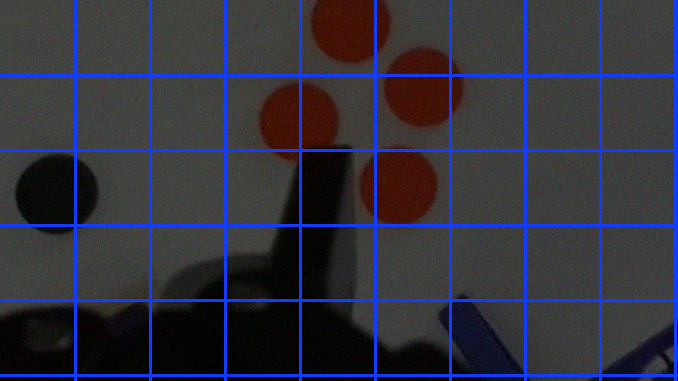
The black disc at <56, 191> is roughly 3.5 cm across.
